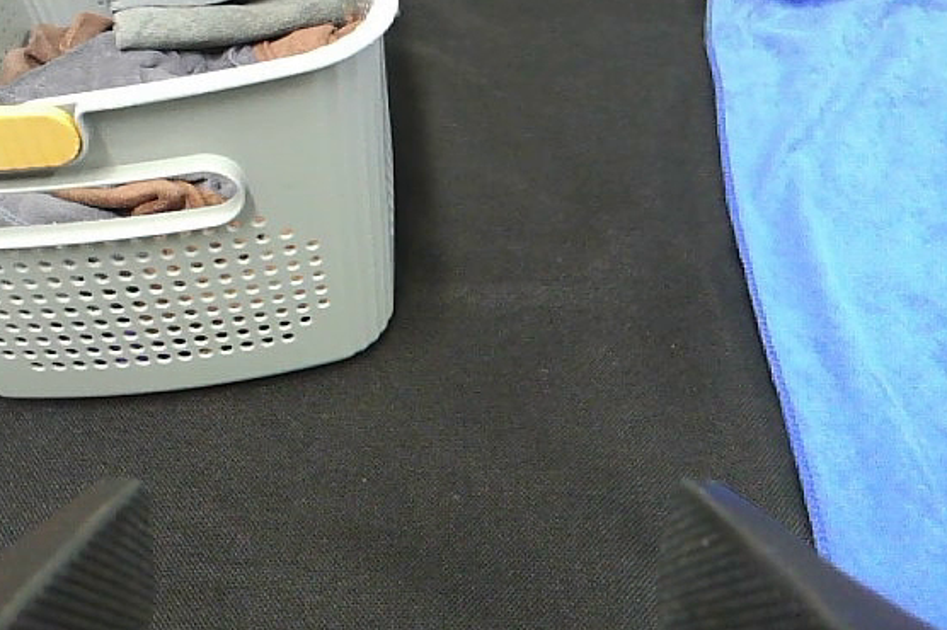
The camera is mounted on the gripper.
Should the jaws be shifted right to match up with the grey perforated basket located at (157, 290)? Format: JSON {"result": false}
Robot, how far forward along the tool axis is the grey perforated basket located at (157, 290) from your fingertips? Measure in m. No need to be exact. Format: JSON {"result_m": 0.26}
